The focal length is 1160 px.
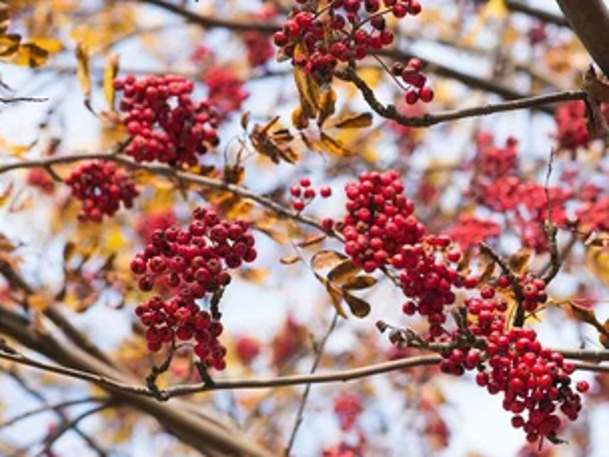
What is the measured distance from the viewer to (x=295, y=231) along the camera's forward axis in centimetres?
341

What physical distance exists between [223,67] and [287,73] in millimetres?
798

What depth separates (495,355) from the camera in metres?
2.27

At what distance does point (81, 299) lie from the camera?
12.8ft

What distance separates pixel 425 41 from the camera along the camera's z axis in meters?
5.97

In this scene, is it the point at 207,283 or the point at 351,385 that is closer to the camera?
the point at 207,283

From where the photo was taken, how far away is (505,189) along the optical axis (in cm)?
446

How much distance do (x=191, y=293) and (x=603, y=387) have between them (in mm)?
3719

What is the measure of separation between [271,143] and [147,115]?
0.56 meters

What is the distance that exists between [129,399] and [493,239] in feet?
4.92

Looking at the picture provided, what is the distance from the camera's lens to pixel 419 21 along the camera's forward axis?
6779 millimetres

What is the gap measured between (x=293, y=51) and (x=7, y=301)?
8.65 ft

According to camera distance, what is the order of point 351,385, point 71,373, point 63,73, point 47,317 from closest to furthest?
point 71,373 < point 47,317 < point 63,73 < point 351,385

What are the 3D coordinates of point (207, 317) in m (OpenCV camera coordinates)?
(-0.20, 0.18, 2.42)

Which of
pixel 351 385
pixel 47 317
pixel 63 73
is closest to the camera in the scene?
pixel 47 317

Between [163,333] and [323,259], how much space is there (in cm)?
40

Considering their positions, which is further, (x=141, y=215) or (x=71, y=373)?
(x=141, y=215)

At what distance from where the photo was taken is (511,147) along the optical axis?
191 inches

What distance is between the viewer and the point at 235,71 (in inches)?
253

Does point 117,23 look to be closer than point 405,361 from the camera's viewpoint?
No

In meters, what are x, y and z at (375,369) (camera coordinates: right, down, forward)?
(0.14, 0.29, 2.34)

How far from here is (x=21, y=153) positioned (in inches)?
151

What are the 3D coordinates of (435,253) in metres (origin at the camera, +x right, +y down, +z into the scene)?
(0.28, 0.05, 2.47)
